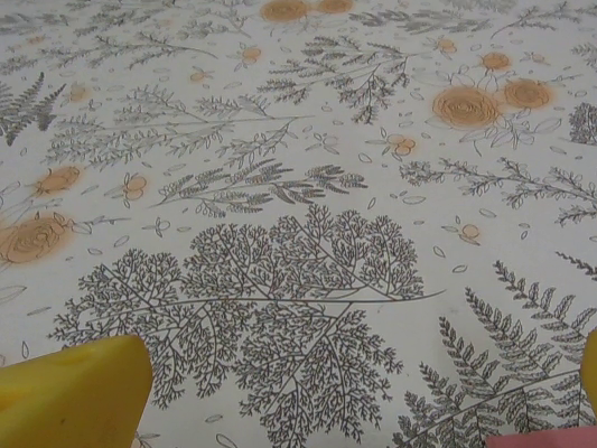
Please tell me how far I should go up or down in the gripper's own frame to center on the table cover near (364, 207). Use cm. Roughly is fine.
3 cm down

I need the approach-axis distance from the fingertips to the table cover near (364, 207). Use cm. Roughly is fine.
12 cm

